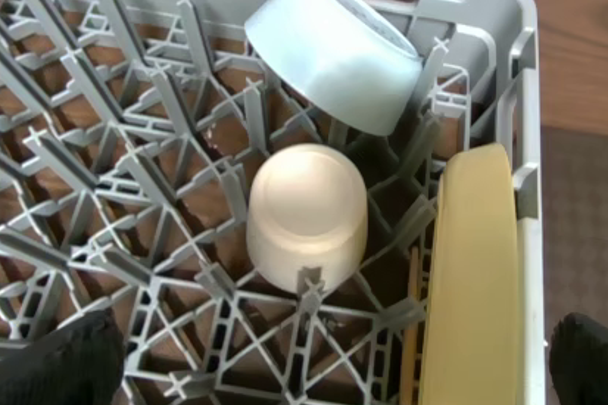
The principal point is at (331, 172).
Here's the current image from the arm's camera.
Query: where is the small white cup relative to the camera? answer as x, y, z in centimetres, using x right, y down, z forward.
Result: -1.3, 2.2, 22.8
